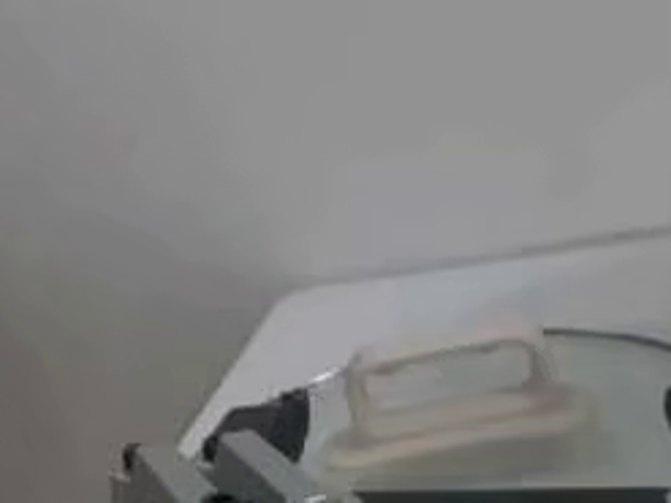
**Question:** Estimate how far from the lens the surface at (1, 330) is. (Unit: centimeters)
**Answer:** 76cm

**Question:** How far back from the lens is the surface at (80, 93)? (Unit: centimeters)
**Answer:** 68cm

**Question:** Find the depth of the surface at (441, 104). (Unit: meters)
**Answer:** 0.63m

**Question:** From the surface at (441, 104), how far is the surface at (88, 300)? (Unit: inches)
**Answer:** 13in

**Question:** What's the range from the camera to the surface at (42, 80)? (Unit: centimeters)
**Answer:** 68cm

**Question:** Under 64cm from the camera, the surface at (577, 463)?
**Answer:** yes

